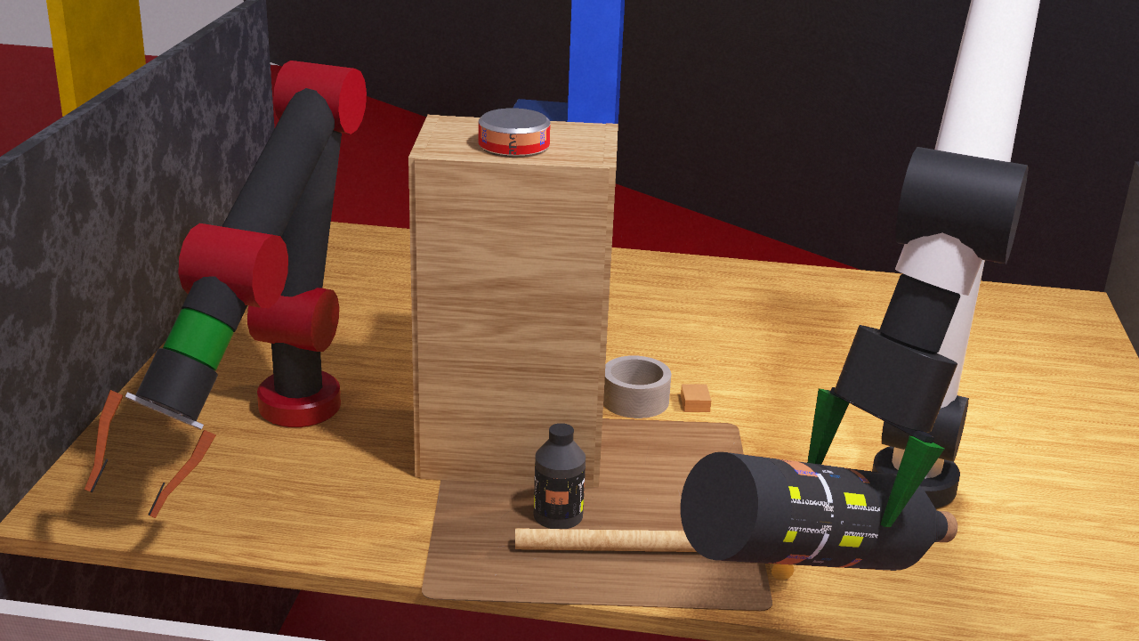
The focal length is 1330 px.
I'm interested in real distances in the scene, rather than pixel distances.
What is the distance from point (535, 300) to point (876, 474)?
0.549 metres

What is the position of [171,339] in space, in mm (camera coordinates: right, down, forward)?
(-450, 22, 1507)

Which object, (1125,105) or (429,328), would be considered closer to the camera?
(429,328)

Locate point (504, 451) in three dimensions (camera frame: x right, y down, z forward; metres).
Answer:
(-0.084, 0.169, 1.714)

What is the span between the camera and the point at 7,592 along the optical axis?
5.433 ft

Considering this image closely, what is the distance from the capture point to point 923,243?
1.122 m

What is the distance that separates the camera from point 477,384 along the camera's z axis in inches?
65.76

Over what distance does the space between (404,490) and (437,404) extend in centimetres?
12.4

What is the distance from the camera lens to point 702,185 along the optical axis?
4.839 metres

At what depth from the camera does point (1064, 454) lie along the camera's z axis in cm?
185.0

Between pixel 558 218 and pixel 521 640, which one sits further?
pixel 521 640

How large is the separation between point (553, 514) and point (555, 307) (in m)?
0.254

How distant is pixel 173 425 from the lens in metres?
1.837

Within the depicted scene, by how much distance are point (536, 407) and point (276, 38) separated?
5.049m

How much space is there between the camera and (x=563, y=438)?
5.275ft

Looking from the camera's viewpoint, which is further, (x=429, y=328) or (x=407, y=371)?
(x=407, y=371)

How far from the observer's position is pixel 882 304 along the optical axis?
2.260 metres
